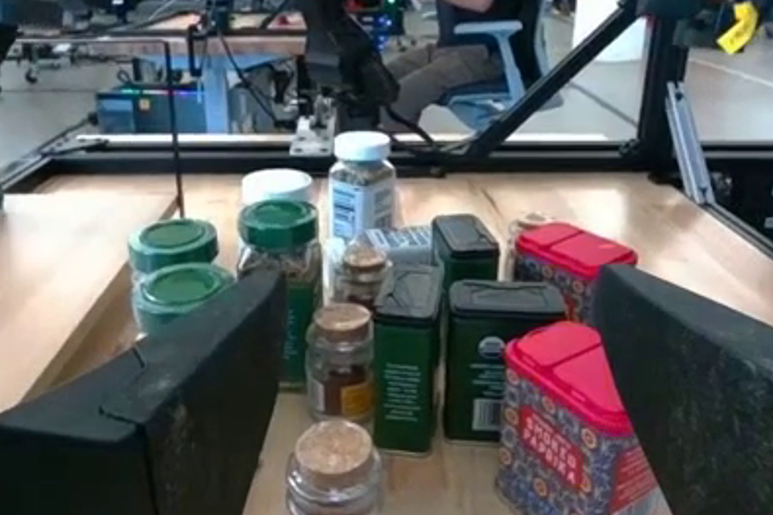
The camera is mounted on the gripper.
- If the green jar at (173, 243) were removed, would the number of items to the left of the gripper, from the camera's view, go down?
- yes
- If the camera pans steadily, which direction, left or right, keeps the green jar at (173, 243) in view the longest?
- left
